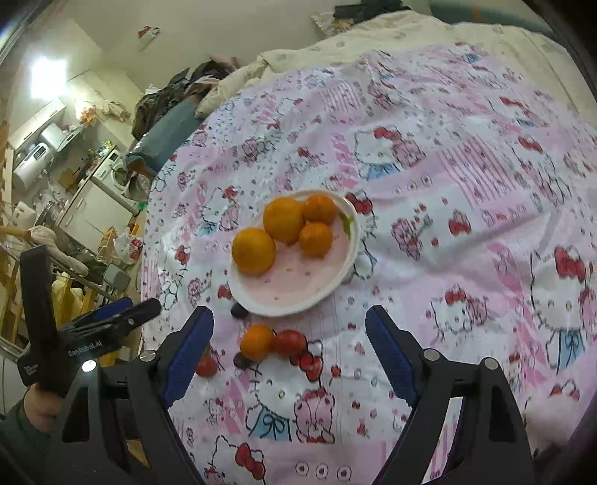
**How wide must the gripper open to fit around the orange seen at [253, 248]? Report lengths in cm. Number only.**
6.1

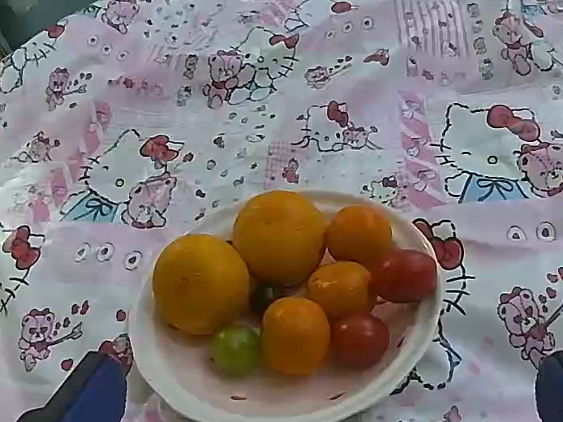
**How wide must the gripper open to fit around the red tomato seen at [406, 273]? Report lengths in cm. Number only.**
3.8

